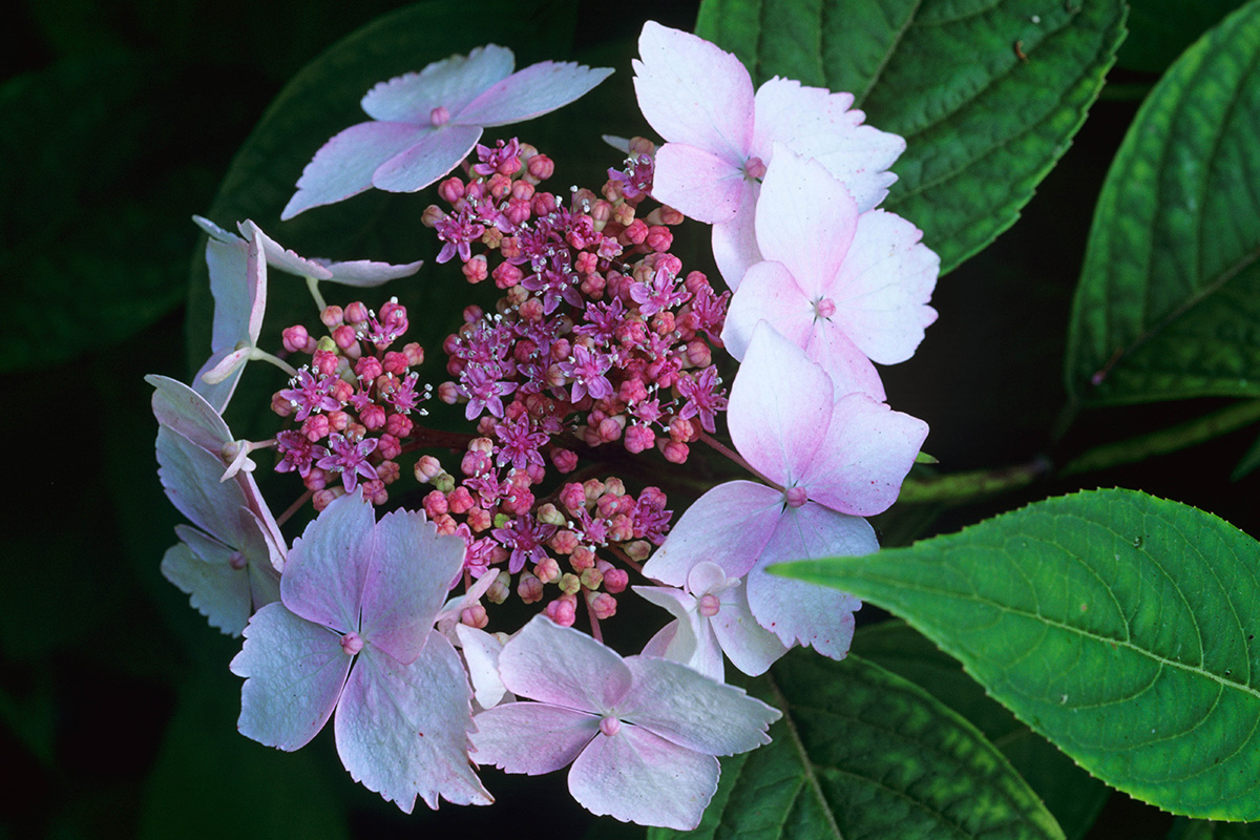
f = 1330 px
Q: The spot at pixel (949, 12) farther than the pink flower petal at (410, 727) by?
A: 3.8 cm
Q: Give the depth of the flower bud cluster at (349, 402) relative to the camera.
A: 15.5 cm
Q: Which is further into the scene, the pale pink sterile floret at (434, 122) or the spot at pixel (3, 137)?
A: the spot at pixel (3, 137)
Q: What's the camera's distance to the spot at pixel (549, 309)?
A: 15.4 cm
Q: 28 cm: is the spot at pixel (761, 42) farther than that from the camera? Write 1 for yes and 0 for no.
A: 0
